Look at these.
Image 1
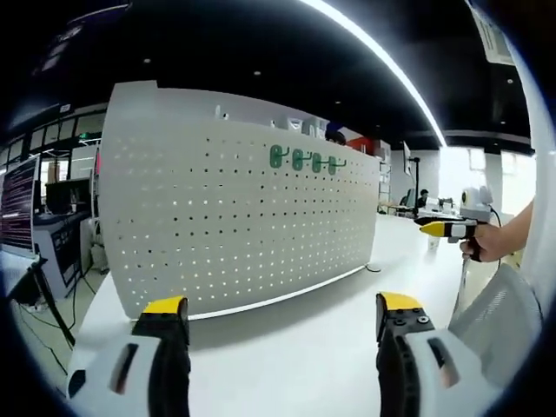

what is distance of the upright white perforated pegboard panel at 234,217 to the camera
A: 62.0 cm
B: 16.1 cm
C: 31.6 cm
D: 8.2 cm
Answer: C
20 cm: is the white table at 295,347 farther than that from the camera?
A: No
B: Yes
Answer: B
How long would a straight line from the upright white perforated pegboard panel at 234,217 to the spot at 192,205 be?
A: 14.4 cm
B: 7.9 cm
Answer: B
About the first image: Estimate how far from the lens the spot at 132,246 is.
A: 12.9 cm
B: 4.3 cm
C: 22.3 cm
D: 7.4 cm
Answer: C
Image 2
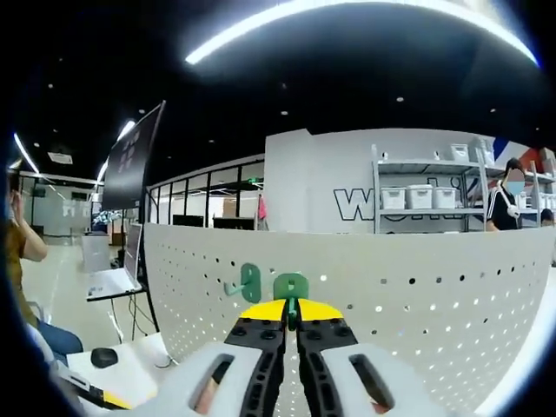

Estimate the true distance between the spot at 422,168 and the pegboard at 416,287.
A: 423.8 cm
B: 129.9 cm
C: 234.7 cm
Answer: C
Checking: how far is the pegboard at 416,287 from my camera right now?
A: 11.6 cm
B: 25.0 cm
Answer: A
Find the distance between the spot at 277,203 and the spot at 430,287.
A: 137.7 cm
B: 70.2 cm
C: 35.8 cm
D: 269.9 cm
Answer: D
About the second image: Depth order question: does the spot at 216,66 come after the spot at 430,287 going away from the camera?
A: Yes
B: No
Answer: A
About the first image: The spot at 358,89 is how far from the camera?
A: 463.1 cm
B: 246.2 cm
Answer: B
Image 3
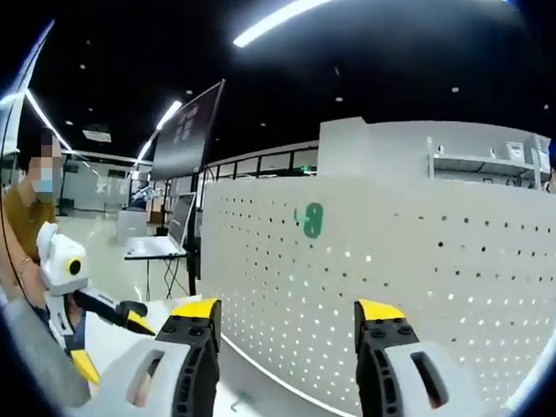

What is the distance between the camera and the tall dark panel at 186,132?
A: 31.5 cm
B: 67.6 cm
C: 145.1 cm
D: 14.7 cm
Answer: B
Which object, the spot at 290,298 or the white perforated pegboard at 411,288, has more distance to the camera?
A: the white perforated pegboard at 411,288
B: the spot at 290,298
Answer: B
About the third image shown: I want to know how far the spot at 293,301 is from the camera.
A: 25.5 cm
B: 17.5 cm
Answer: A
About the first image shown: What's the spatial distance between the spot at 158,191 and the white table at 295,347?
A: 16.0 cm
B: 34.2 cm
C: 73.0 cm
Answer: B
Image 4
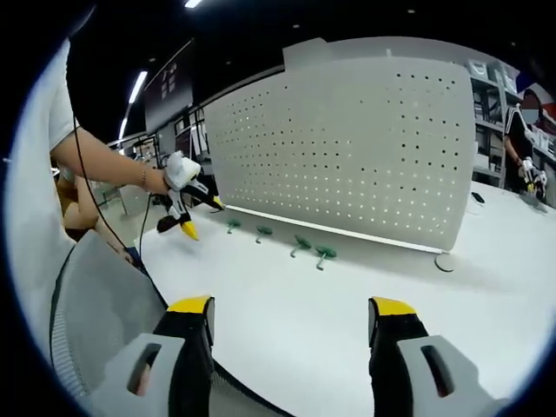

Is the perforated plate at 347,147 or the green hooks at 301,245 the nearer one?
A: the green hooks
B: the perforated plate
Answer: B
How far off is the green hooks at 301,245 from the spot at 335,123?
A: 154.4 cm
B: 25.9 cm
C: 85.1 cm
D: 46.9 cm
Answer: B
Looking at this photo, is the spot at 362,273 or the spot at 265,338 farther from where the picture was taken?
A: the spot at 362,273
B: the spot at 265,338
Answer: A
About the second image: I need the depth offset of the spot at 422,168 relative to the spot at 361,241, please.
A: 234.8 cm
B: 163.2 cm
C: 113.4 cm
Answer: B
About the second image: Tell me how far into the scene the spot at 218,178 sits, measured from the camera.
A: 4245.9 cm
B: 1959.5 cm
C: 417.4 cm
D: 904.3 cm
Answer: C
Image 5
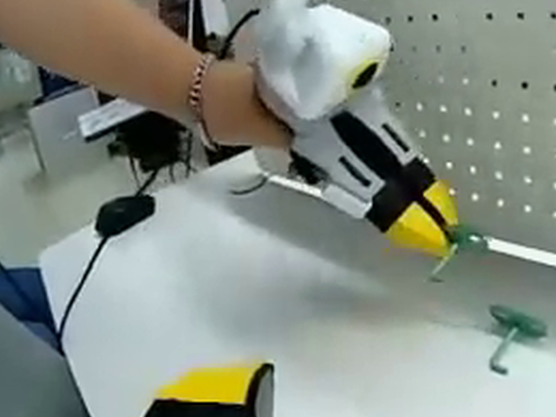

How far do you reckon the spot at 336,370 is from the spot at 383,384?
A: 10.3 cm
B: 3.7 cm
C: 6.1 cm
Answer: B
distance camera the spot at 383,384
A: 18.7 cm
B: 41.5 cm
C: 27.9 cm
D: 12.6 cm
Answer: C
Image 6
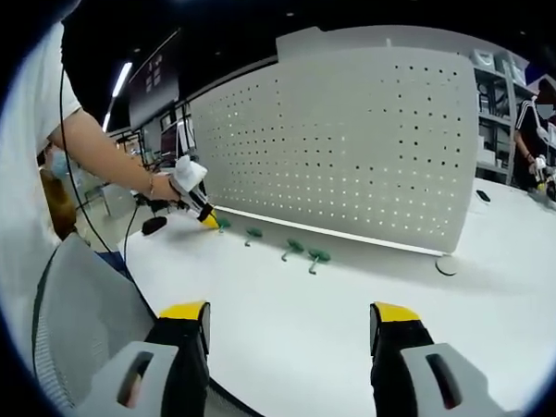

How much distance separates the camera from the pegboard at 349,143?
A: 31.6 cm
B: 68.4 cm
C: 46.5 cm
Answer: A
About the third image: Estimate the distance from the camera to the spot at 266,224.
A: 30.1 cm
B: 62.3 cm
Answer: A
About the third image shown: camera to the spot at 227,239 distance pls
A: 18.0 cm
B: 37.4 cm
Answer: B
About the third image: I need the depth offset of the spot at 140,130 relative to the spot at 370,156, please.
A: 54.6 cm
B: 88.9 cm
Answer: B
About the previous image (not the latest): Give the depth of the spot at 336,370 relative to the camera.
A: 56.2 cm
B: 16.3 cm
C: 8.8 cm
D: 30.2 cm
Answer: D
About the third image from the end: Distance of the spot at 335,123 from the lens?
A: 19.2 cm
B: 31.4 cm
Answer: B
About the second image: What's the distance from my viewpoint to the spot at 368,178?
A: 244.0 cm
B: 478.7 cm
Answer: A
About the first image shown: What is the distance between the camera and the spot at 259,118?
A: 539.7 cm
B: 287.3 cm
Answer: B
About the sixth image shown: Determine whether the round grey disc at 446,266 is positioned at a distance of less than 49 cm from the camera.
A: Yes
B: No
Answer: A
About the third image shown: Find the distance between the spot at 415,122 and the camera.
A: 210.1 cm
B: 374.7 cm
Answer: A
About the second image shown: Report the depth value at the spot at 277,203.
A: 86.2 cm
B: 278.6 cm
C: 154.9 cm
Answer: B
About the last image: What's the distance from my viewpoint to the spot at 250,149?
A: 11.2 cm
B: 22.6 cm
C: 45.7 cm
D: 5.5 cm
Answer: C
